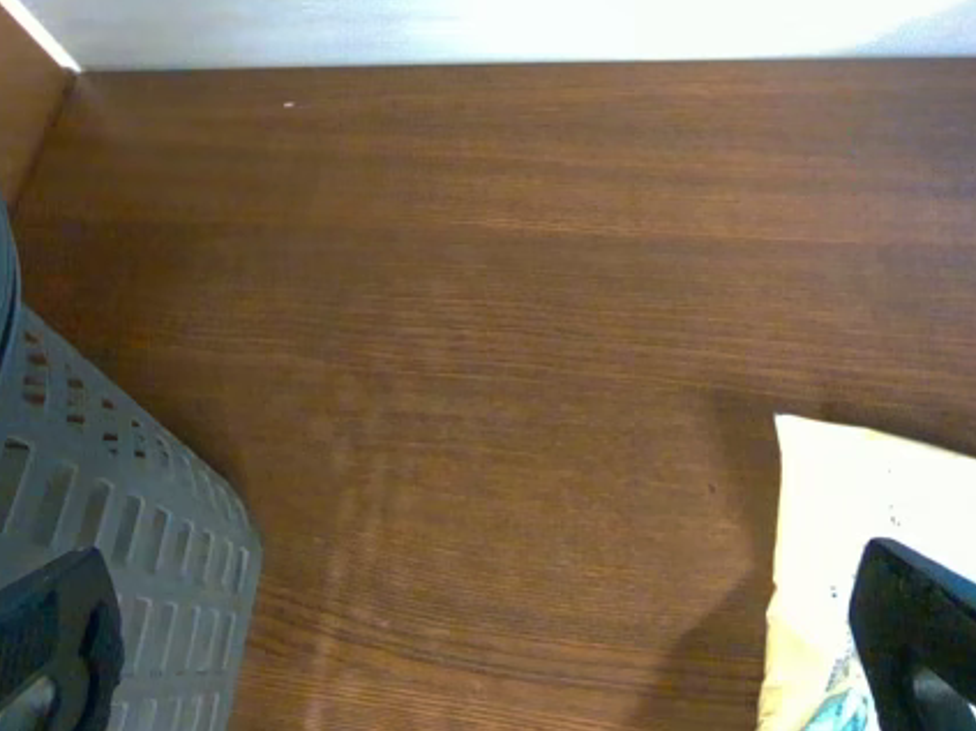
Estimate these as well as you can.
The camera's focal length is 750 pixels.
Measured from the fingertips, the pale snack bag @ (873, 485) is 0.32 m away.
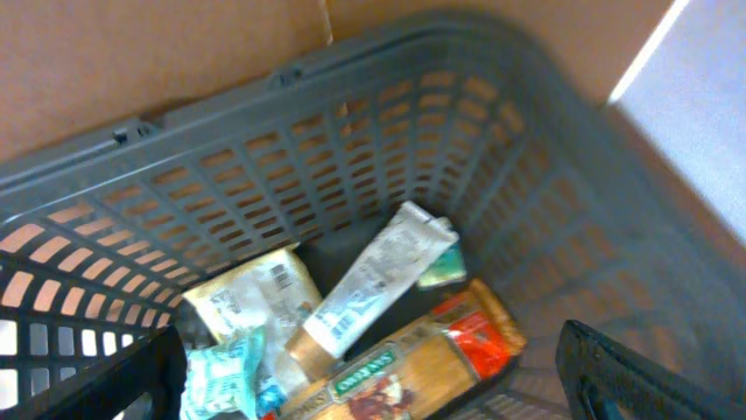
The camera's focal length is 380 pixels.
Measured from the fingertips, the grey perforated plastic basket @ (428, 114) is 0.26 m away.
